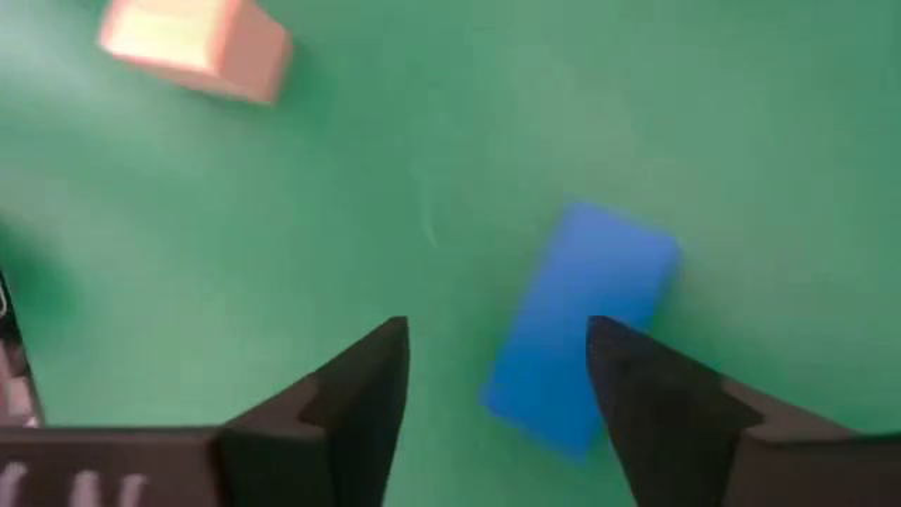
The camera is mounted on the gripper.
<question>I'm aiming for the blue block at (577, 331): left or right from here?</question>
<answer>right</answer>
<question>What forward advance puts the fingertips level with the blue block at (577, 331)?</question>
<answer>6 millimeters</answer>
